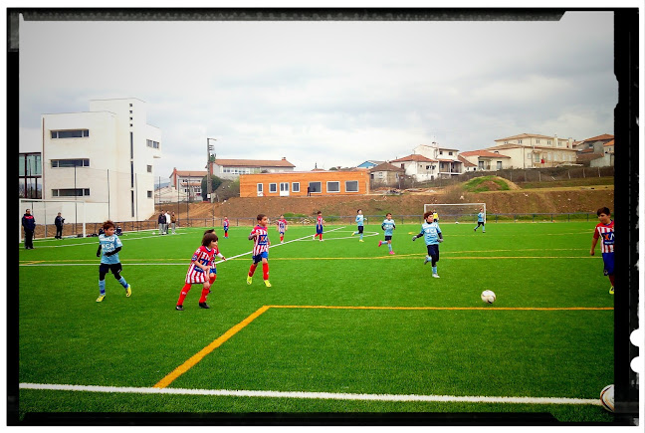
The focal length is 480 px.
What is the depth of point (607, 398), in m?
3.486
